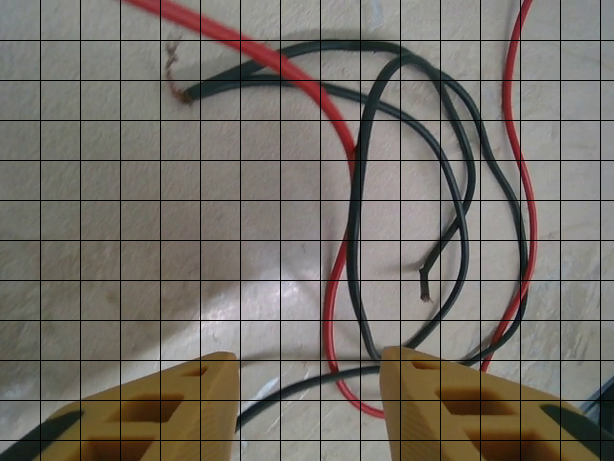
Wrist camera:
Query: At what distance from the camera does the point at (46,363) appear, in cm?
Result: Approx. 9.2 centimetres.
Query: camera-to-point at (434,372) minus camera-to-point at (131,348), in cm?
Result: Approx. -2.6 centimetres.
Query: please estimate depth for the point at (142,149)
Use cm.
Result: Approx. 9.5 centimetres.
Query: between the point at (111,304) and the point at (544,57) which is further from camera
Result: The point at (544,57).
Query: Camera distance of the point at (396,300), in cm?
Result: Approx. 15.3 centimetres.
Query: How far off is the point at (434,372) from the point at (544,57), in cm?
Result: Approx. 17.0 centimetres.
